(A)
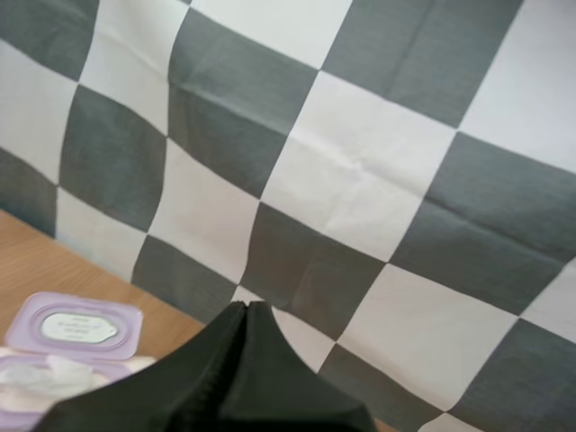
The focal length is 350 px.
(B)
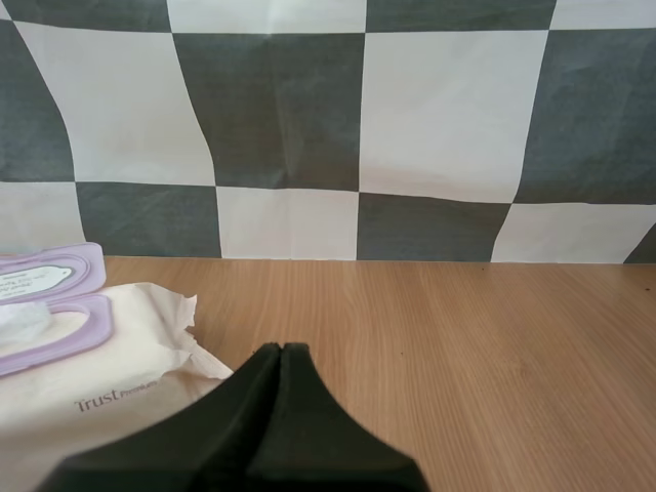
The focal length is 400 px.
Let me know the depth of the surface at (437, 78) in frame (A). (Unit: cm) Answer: About 34cm.
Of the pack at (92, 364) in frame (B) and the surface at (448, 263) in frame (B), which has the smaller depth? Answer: The pack at (92, 364) in frame (B).
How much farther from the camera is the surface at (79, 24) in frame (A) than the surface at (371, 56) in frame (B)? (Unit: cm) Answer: 10cm.
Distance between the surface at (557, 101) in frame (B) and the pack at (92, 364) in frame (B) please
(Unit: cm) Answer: About 41cm.
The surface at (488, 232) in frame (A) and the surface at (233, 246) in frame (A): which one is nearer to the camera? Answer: The surface at (488, 232) in frame (A).
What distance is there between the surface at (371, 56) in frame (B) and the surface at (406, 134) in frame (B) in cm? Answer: About 8cm.
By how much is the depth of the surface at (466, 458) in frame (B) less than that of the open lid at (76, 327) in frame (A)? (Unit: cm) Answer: 10cm.
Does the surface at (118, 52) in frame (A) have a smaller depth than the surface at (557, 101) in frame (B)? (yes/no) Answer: No.
